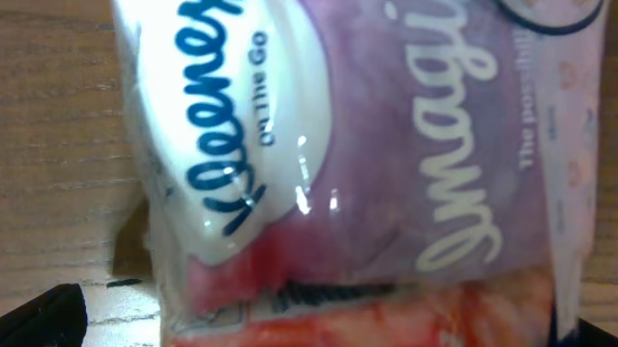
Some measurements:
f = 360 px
Q: Is distance camera to pixel (602, 304) smaller than 20 cm?
A: yes
Q: How much is the distance from pixel (602, 304) to pixel (101, 95)? Report lengths in centimetres. Leave out the unit.
A: 16.5
Q: How far from the camera would you say pixel (115, 16) is? Report lengths in centimetres. Leave out the unit.
A: 9.8
Q: Give me the direct distance from pixel (115, 16) to pixel (97, 44). Report lengths in centimetres. Leave out the unit.
A: 1.0
